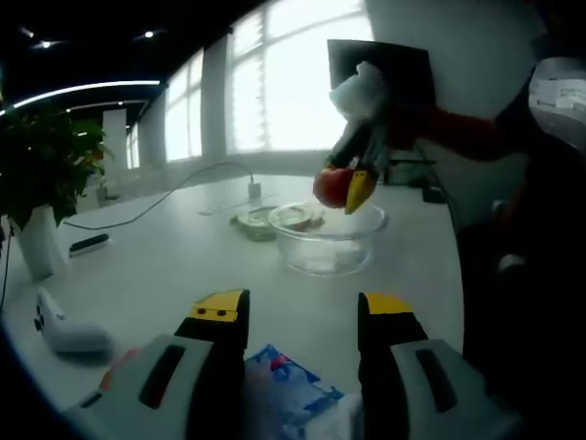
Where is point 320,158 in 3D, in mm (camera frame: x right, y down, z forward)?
(233, -524, 1699)

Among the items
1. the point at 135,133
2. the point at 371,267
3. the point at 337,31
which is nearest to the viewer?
the point at 371,267

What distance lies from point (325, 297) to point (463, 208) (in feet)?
4.532

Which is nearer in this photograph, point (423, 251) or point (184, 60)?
point (423, 251)

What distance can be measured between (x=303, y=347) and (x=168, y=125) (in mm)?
4534

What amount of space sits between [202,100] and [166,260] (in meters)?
3.048

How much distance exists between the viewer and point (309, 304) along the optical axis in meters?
0.207

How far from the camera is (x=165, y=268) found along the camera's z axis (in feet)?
0.887

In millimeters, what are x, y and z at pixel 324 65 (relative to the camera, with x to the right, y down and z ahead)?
(265, -1318, 1396)

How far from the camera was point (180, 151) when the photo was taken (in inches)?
122.65

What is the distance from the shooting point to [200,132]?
2.643 m

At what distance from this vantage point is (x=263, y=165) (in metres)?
2.082

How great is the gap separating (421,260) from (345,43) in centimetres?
119.4

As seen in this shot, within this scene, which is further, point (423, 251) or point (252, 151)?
point (252, 151)

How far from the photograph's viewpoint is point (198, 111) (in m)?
2.602

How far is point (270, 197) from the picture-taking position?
73.0 centimetres

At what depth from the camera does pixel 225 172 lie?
245.4cm

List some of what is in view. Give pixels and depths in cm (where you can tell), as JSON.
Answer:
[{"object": "lid", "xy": [255, 220], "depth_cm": 43.0}, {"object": "tomato", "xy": [332, 186], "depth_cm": 26.5}, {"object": "monitor", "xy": [380, 73]}, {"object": "container", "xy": [327, 240], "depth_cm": 21.3}, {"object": "colourful box", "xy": [285, 388]}]
